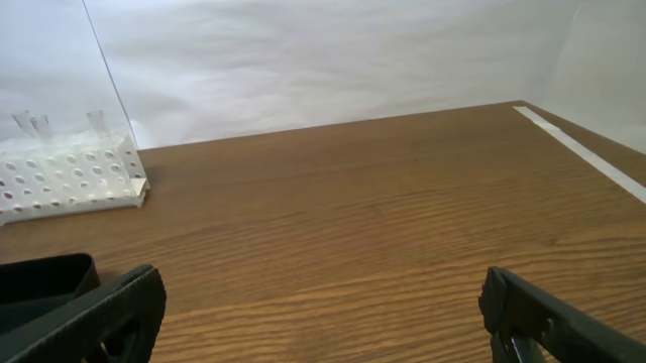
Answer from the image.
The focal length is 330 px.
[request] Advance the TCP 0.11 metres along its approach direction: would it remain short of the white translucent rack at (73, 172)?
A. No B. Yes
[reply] B.
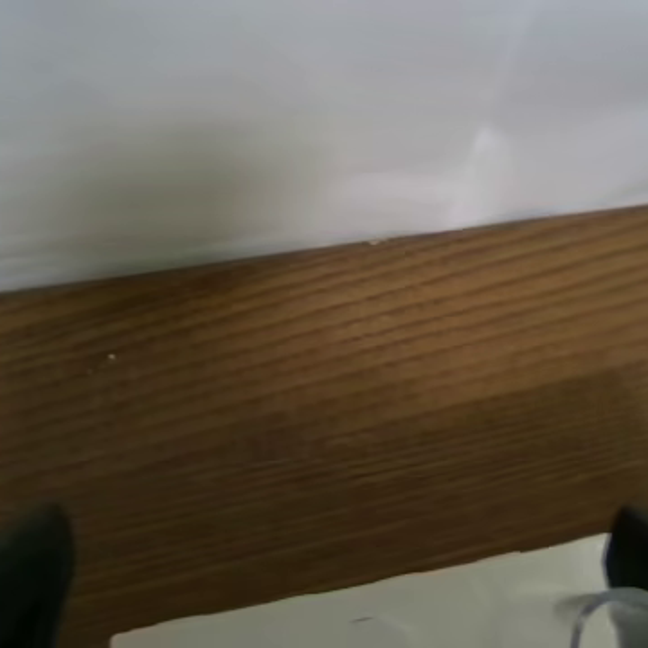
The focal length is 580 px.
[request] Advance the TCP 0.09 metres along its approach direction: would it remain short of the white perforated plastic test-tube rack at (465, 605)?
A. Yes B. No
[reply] B.
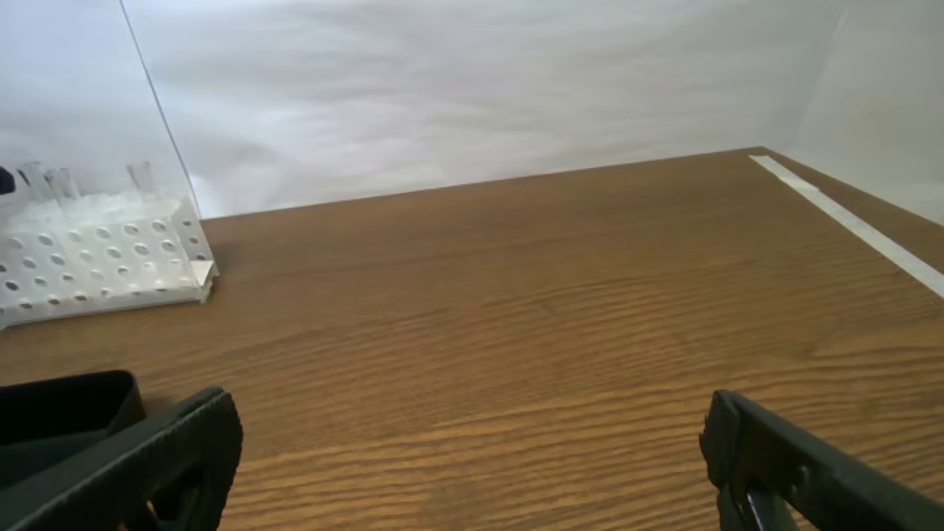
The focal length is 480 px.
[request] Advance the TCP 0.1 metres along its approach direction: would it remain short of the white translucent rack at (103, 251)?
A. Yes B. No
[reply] A.
